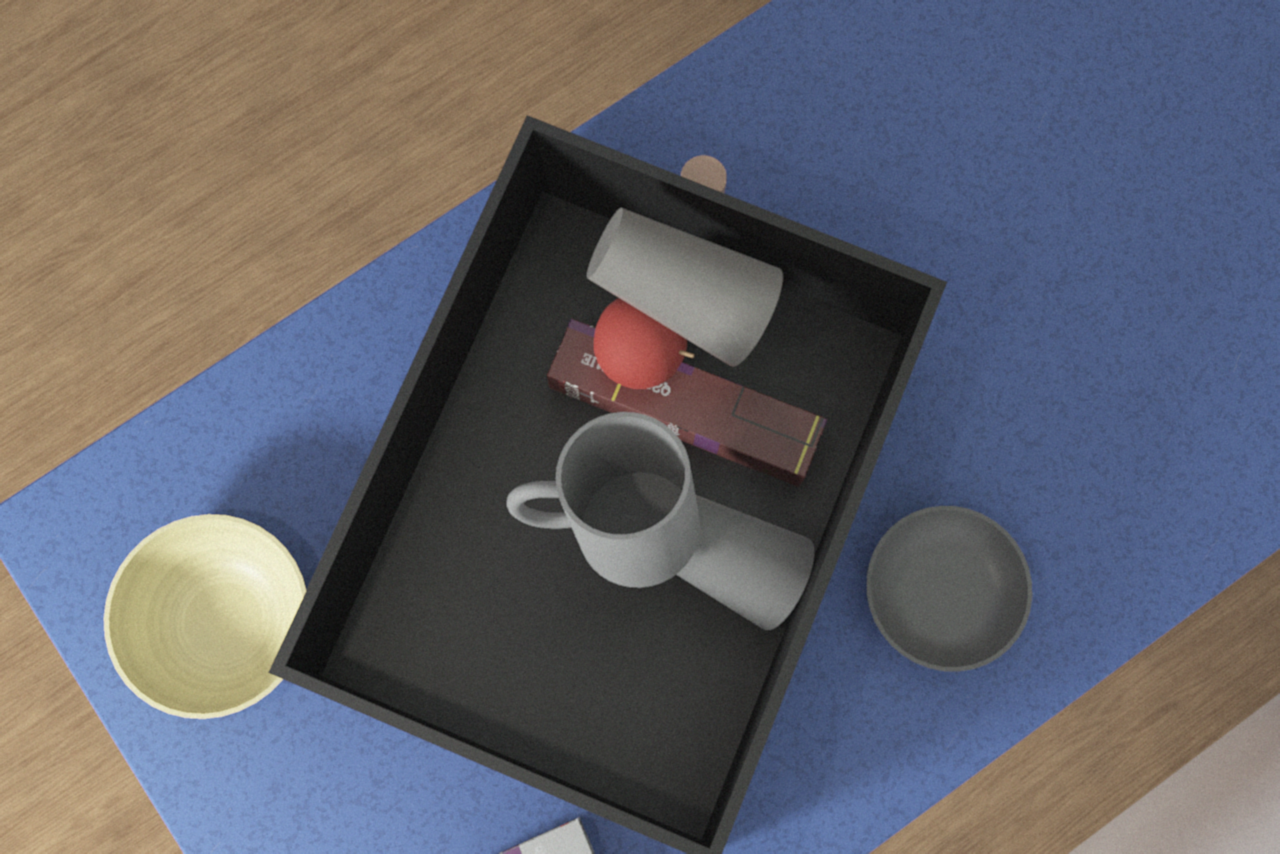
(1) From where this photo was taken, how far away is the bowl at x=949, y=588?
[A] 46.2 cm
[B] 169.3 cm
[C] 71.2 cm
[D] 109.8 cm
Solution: [D]
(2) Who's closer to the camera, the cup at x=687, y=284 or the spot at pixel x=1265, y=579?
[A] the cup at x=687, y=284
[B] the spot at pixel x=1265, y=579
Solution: [A]
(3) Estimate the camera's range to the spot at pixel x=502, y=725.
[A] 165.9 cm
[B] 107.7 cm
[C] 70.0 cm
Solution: [B]
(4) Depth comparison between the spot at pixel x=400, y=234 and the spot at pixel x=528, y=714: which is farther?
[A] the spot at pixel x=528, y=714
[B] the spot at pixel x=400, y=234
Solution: [B]
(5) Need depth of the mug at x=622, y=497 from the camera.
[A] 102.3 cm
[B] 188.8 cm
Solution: [A]
